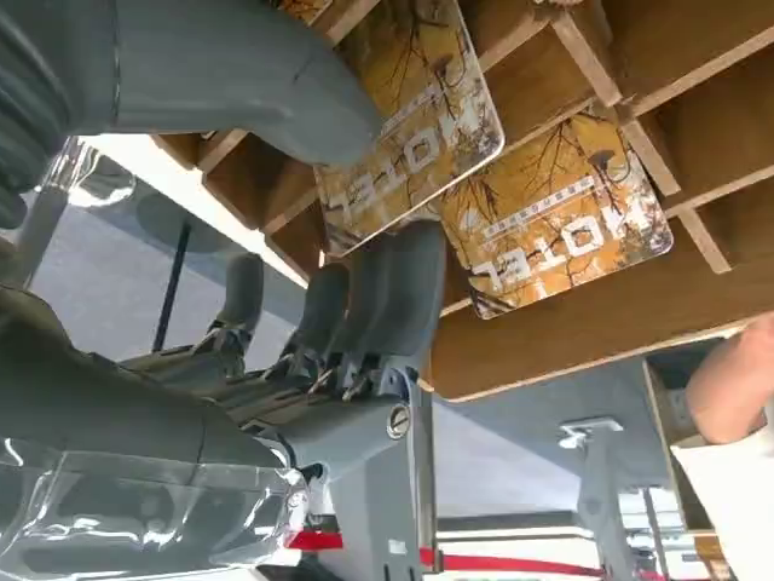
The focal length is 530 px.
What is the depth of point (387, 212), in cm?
12.4
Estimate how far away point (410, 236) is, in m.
0.133
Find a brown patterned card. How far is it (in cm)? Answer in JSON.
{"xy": [554, 220], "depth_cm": 13.2}
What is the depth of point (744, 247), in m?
0.127
